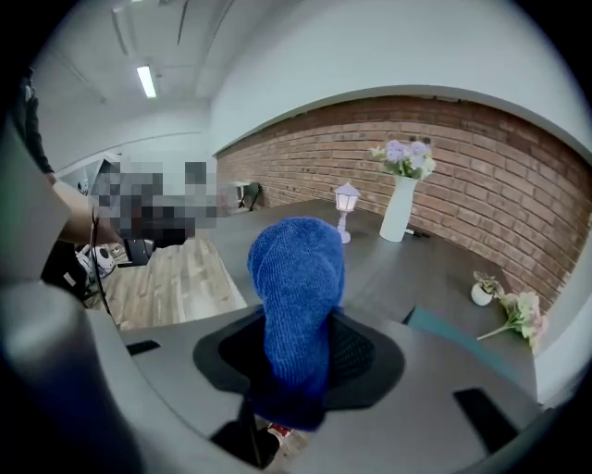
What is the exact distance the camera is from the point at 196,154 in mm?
3012

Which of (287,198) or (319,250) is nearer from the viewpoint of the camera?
(319,250)

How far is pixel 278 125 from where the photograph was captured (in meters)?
1.165

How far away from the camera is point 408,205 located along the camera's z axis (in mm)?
408

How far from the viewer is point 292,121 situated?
102.7 cm

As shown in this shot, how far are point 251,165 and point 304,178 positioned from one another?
3.769 ft

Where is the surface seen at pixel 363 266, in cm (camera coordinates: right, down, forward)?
(16.8, 7.4, 34.6)

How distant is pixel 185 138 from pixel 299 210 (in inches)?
179.66

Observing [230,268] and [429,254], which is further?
[429,254]

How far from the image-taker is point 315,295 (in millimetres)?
86

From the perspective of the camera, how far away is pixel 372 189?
74.4cm

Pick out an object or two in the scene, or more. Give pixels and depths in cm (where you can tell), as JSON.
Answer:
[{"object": "box", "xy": [463, 344]}, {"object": "cloth", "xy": [298, 292], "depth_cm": 8.6}]

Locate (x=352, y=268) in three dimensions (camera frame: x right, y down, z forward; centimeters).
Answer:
(13.6, 7.8, 33.7)

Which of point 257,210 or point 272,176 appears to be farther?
point 272,176

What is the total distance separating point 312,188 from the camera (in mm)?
1100

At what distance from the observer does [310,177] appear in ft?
3.546

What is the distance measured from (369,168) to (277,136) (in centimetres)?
104.1

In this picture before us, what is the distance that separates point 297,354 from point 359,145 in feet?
3.167
